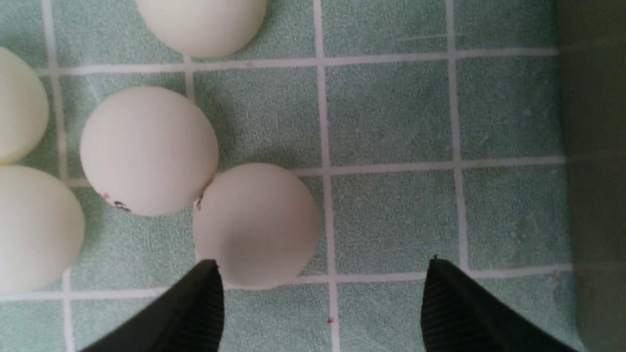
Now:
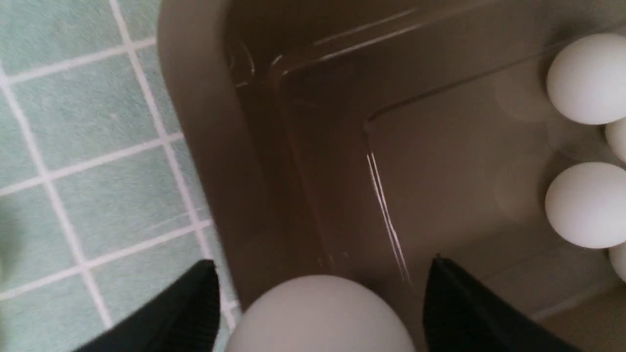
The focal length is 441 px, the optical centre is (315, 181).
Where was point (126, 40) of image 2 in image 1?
out of view
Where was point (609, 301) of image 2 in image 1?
out of view
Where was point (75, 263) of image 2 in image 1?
[315, 54]
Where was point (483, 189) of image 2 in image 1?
out of view
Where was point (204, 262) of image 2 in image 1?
on the gripper
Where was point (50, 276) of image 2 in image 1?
[284, 59]
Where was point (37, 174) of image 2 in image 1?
out of view
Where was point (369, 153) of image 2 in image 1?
out of view
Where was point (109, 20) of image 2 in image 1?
out of view
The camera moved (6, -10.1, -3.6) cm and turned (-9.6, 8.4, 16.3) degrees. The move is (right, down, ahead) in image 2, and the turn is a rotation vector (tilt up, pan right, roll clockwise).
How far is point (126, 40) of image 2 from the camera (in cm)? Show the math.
Match in image 1: out of view, so can't triangulate
Depth by eye ≈ 18.0 cm
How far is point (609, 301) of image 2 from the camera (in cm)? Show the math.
Match in image 1: out of view, so can't triangulate
Depth by eye ≈ 23.2 cm
